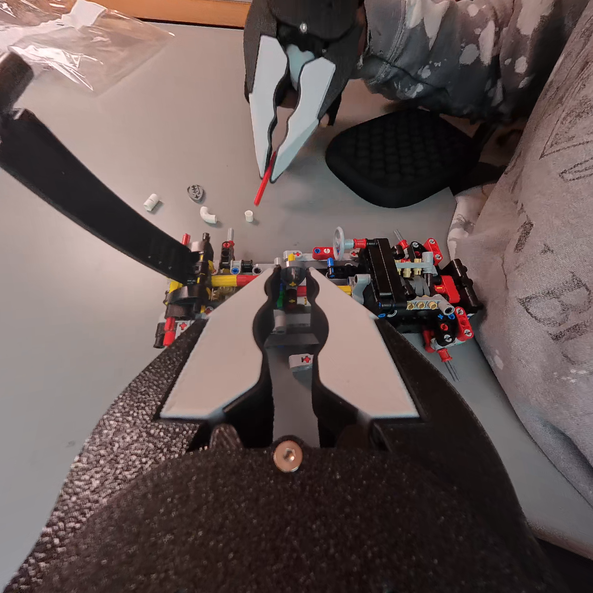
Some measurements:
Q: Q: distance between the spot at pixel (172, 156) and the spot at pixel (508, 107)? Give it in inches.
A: Just about 15.7 in.
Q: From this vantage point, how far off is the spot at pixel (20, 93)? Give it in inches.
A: About 3.2 in from the camera.
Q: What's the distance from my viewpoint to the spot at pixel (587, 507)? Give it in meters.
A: Depth: 0.151 m.
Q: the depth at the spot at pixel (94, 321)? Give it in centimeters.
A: I'd estimate 18.6 cm.
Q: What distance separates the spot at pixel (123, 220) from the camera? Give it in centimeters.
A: Its depth is about 11.5 cm.
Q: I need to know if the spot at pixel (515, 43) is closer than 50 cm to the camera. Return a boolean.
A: True
